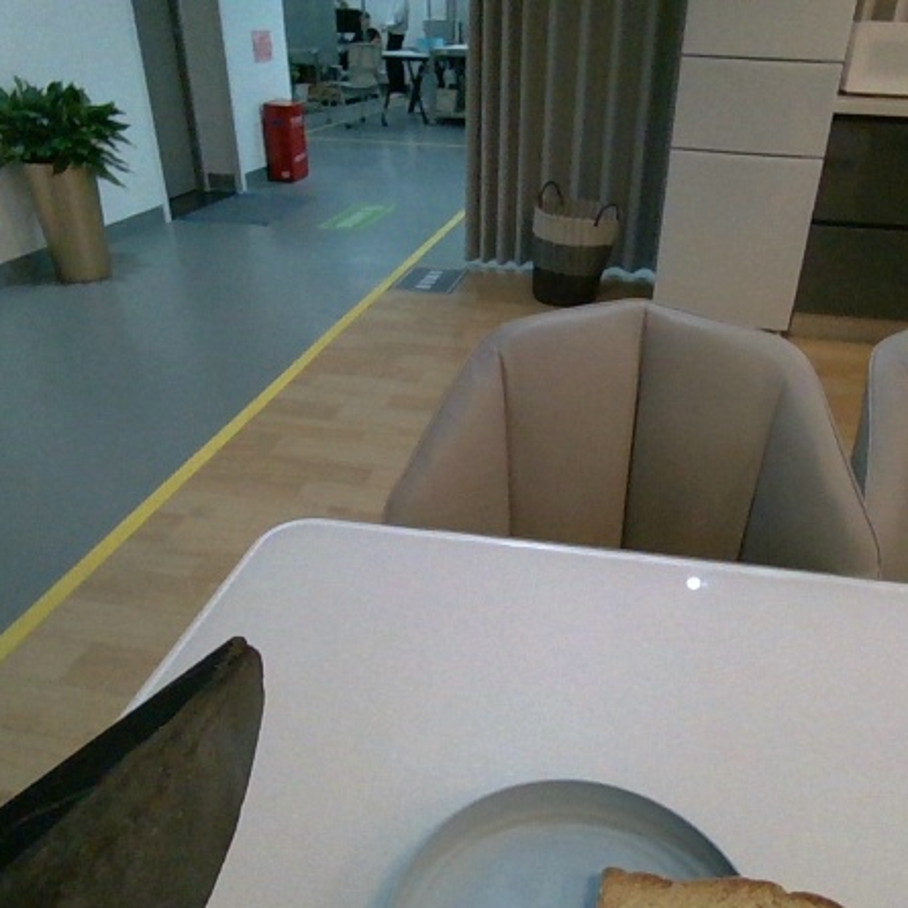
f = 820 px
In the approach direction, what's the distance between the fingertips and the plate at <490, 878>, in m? Around 0.218 metres forward.
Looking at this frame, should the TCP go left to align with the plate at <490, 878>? Yes.
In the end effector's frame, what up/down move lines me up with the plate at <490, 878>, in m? Move 0.351 metres down.
